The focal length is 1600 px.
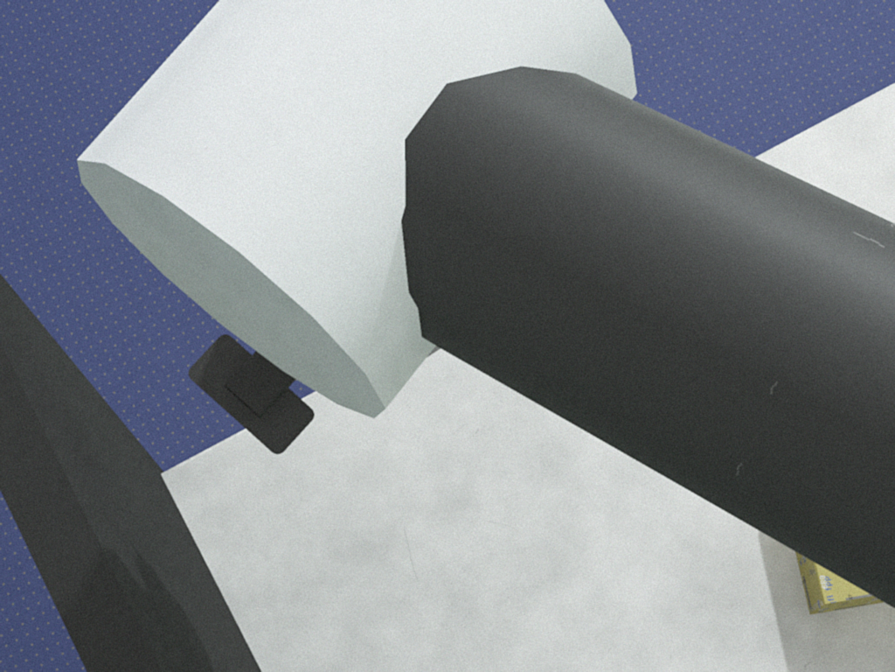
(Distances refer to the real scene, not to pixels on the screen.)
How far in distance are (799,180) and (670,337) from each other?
0.05 meters

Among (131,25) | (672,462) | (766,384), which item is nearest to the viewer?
(766,384)

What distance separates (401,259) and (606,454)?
0.57 m

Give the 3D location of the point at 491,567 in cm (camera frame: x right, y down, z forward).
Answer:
(2.5, 13.1, 90.7)

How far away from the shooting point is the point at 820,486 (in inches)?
13.14

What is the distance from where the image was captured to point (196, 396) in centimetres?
157.8

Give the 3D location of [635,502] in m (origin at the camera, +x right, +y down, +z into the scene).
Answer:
(0.108, 0.096, 0.918)

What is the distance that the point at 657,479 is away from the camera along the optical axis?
0.92 meters

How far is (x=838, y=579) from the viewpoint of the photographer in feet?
2.84

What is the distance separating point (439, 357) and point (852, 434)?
0.62 m

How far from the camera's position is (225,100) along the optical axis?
14.62 inches

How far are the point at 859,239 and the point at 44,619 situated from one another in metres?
1.29

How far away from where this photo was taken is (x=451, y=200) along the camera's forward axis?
0.37 m

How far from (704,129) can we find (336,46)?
4.351 feet

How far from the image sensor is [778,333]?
334mm

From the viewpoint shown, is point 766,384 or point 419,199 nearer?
point 766,384

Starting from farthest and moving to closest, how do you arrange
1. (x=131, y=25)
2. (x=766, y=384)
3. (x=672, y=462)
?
1. (x=131, y=25)
2. (x=672, y=462)
3. (x=766, y=384)

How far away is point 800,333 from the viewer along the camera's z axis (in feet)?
1.09

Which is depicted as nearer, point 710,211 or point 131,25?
point 710,211

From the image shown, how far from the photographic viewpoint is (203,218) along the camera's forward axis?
1.181ft

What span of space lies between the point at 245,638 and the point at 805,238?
0.61 m

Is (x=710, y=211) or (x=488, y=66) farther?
(x=488, y=66)

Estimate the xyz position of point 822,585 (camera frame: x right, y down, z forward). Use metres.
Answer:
(0.203, 0.135, 0.864)
